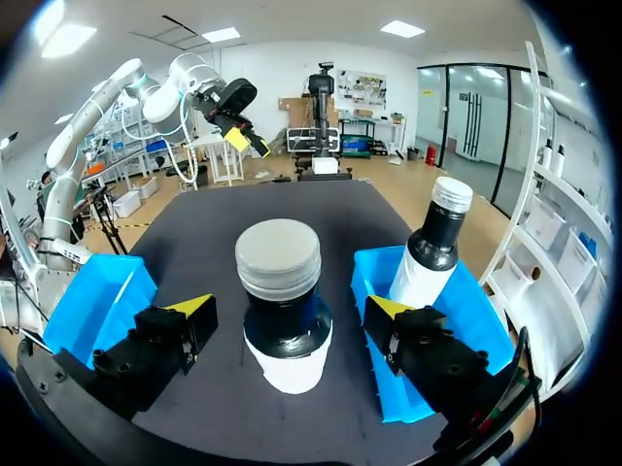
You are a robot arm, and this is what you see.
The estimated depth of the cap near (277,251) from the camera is 8.8 cm.
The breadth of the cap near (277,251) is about 3.6 cm.
